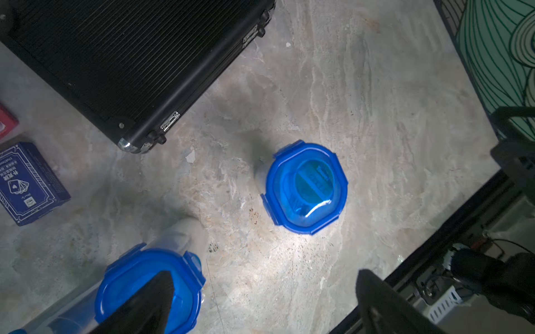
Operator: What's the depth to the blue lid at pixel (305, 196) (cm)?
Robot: Estimated at 19 centimetres.
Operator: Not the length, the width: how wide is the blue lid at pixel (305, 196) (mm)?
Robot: Roughly 87 millimetres.
